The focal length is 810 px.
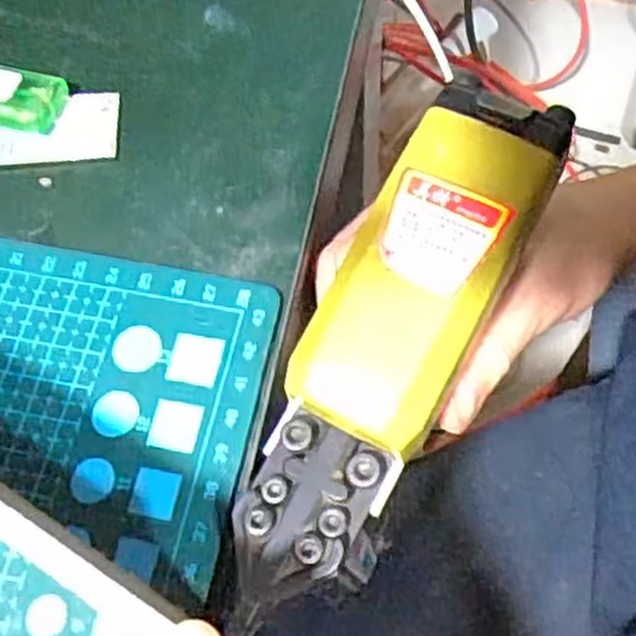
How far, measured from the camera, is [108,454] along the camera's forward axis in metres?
0.22

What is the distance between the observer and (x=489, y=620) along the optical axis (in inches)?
14.71

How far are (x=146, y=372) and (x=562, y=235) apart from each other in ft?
0.45

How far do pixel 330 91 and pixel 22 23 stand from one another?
0.12 metres

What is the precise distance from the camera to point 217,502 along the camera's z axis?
213 millimetres

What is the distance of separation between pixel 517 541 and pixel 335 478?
0.21 meters

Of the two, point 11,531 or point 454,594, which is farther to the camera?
point 454,594

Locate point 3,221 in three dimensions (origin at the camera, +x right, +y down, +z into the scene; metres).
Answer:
(-0.097, -0.030, 0.252)

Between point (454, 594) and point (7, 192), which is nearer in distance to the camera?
point (7, 192)

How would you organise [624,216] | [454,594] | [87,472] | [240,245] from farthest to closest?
[454,594], [624,216], [240,245], [87,472]

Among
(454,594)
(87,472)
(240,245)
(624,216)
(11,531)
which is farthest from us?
(454,594)

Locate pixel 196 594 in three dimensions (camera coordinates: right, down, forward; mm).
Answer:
(-29, 67, 204)

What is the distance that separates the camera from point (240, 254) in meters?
0.25

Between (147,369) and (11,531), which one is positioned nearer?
(11,531)

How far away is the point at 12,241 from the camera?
0.811ft

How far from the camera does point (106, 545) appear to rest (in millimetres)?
210

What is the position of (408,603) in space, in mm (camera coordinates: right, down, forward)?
(43, 132, 386)

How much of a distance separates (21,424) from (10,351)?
22 mm

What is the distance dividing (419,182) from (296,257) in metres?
0.05

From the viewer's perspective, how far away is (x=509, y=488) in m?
0.39

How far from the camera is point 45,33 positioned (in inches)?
11.18

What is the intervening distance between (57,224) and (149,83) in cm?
6.0

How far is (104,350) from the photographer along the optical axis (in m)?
0.23
